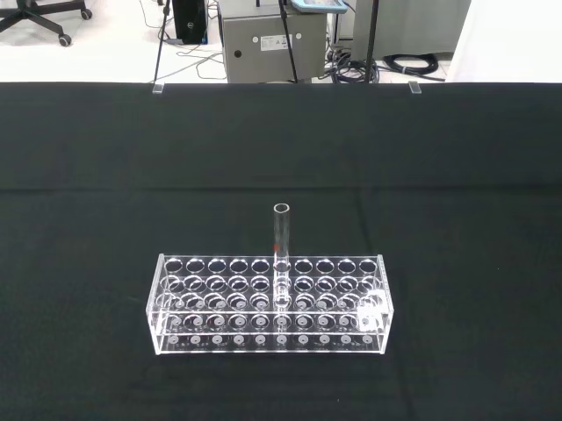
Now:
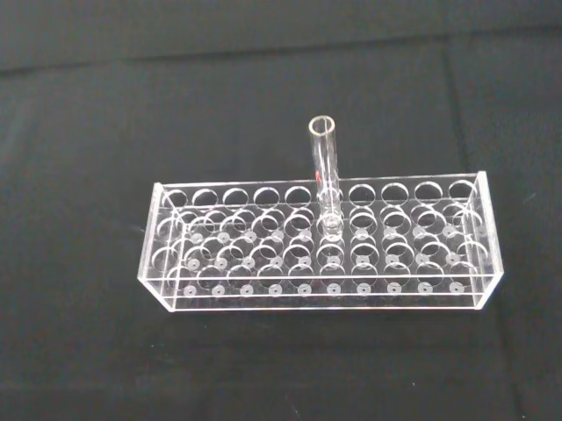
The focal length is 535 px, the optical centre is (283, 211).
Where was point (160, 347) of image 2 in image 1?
[149, 377]
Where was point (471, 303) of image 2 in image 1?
[377, 348]
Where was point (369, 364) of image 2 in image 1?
[306, 387]
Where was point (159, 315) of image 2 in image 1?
[148, 357]
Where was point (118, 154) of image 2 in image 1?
[121, 248]
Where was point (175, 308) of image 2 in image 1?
[161, 350]
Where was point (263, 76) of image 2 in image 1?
[232, 204]
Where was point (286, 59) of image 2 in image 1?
[249, 194]
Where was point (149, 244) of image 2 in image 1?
[154, 290]
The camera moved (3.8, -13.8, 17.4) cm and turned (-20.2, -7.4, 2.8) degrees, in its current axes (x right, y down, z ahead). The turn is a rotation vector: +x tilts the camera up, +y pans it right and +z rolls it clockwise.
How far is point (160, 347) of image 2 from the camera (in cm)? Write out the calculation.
Same point in image 1: (149, 377)
Lens distortion: small
Corrected for the turn = (149, 377) rotated by (20.2, 7.4, -2.8) degrees = (229, 186)
Disparity in y = 186 − 347 = -161 px
Pixels from centre = 186 − 211 = -25 px
Depth = (focal length × move down − pixels from centre × move ahead) ÷ disparity = (535 × (-13.8) − (-25) × 17.4) ÷ (-161) = (-7383 − (-435)) ÷ (-161) = -6948 ÷ (-161) = 43.2 cm
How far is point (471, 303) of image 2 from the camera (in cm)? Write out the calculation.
Same point in image 1: (377, 348)
Lens distortion: small
Corrected for the turn = (377, 348) rotated by (20.2, 7.4, -2.8) degrees = (450, 151)
Disparity in y = 151 − 303 = -152 px
Pixels from centre = 151 − 211 = -60 px
Depth = (focal length × move down − pixels from centre × move ahead) ÷ disparity = (535 × (-13.8) − (-60) × 17.4) ÷ (-152) = (-7383 − (-1044)) ÷ (-152) = -6339 ÷ (-152) = 41.7 cm
